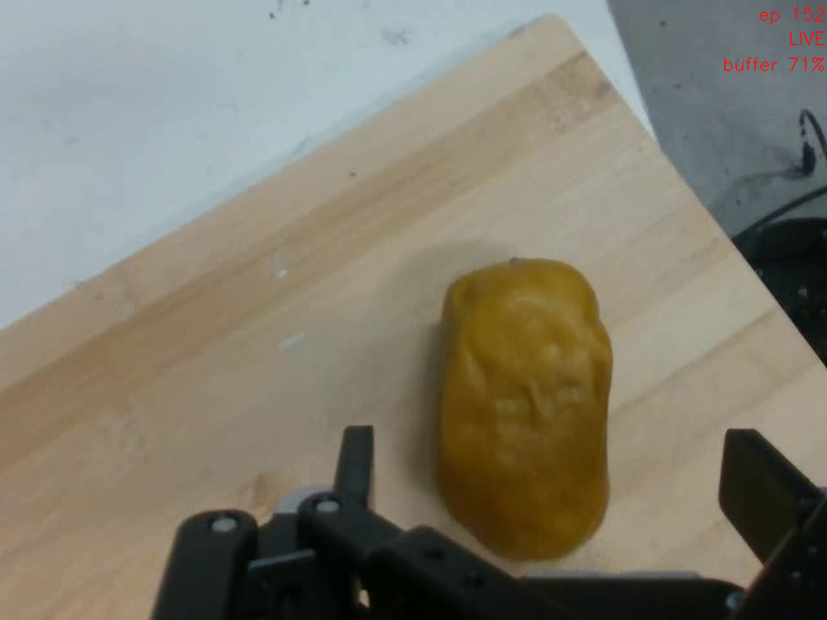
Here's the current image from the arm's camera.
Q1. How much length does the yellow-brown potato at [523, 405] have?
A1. 3.7 inches

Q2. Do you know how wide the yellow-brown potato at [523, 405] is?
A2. 2.0 inches

